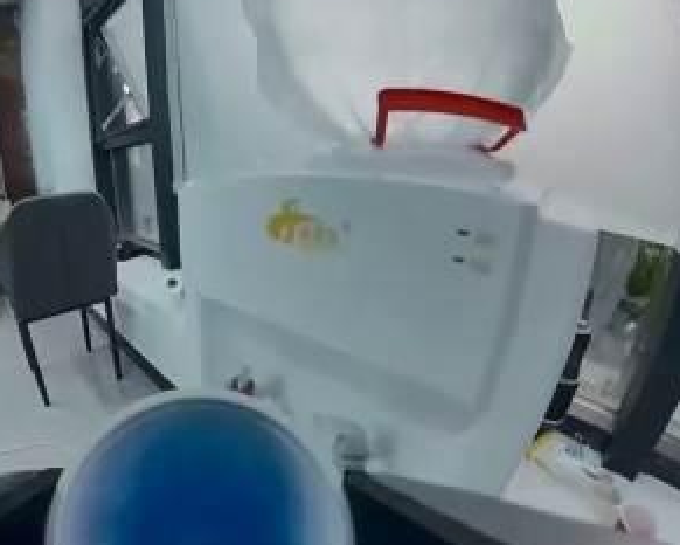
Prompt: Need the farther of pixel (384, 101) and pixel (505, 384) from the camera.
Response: pixel (384, 101)

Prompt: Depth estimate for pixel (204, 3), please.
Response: approx. 1.113m

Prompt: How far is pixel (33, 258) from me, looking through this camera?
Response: approx. 0.779m

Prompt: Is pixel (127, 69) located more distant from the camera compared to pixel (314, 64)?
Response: yes

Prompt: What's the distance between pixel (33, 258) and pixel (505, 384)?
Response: approx. 1.146m

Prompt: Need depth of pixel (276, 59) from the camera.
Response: approx. 0.264m

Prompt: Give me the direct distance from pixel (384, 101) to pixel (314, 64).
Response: approx. 0.064m

